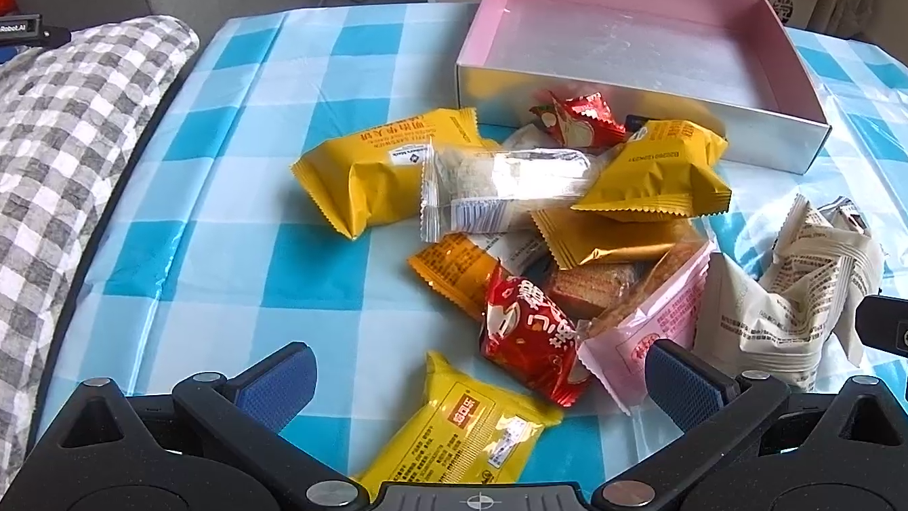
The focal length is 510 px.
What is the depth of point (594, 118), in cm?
25.7
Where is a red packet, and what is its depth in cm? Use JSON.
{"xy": [528, 335], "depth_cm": 21.4}
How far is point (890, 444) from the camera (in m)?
0.06
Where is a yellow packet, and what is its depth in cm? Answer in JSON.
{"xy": [362, 179], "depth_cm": 25.2}
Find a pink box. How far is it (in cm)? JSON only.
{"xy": [667, 47], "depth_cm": 39.3}
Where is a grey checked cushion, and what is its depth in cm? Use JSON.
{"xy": [65, 93], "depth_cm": 26.4}
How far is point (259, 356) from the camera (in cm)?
22.6
